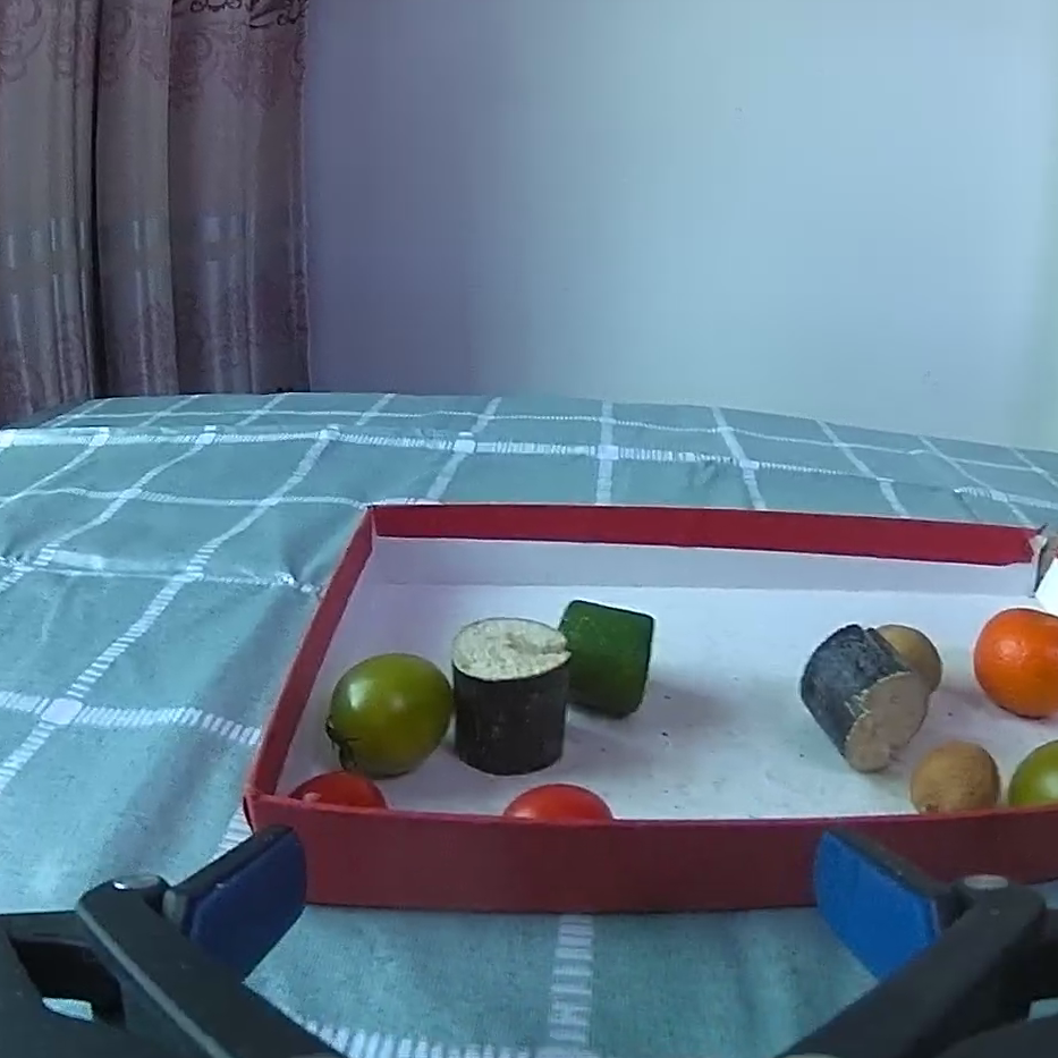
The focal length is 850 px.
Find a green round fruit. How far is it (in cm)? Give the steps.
Position in the image: (394, 702)
Edge pixels: (327, 715), (450, 715)
Apparent size = 450 - 327 = 123 px
Physical size ≈ 3.4 cm
Distance from the camera = focal length * physical size / apparent size = 850 * 3.4 / 123 = 23.5 cm
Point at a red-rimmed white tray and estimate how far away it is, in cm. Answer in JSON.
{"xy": [721, 779], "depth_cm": 24.2}
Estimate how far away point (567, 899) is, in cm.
18.9
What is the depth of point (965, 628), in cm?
33.2
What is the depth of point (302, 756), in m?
0.220
